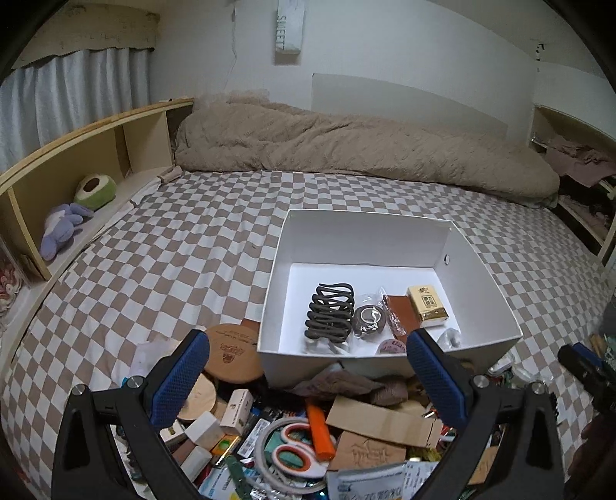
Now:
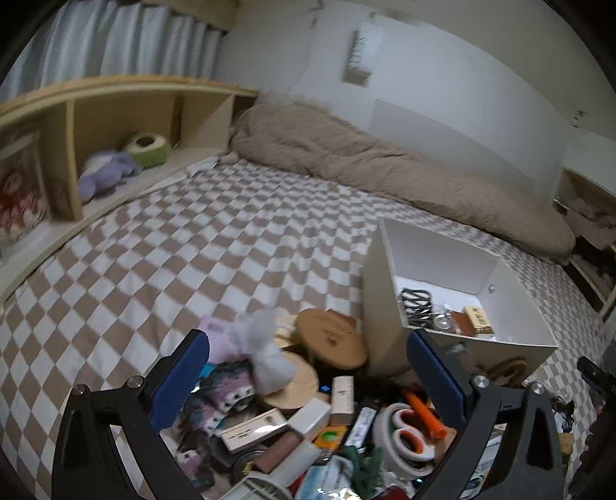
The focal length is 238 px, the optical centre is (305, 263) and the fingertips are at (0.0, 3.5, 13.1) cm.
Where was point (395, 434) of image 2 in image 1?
[275, 450]
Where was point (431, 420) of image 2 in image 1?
[321, 438]
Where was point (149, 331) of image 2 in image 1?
[103, 364]
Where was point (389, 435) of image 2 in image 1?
[264, 452]
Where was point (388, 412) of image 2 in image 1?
[270, 428]
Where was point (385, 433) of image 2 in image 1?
[260, 450]
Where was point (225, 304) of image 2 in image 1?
[156, 329]
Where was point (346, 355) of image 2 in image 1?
[241, 369]
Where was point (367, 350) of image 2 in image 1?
[261, 364]
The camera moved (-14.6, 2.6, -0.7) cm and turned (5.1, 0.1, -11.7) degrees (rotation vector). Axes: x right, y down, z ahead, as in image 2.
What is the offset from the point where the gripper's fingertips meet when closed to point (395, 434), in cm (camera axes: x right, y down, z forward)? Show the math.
Same point in image 1: (275, 450)
Lens distortion: too large to triangulate
Estimated depth ~ 16.0 cm
Right of the camera ~ 8.0 cm
Down from the camera ~ 15.2 cm
Offset = (right, down, depth) - fingertips = (8.0, 15.2, 16.0) - (0.0, 3.5, 13.1) = (8.0, 11.7, 2.9) cm
Between the fingers? no
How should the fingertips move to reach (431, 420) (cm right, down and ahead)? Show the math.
Same point in image 1: (321, 438)
Lens distortion: too large to triangulate
Estimated depth ~ 16.9 cm
Right of the camera ~ 12.3 cm
Down from the camera ~ 15.3 cm
Offset = (right, down, depth) - fingertips = (12.3, 15.3, 16.9) - (0.0, 3.5, 13.1) = (12.3, 11.8, 3.8) cm
Between the fingers? no
